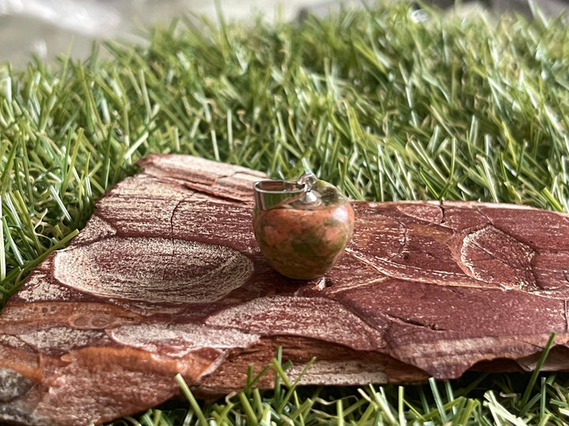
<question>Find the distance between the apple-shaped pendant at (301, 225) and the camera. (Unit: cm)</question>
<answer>13.3 cm, roughly.</answer>
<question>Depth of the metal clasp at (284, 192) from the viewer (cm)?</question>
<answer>Estimated at 13.6 cm.</answer>
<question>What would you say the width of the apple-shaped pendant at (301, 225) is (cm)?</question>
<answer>Probably around 1.5 cm.</answer>
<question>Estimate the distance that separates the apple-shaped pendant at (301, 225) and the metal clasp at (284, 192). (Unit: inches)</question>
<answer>Straight line: 0.2 in.</answer>
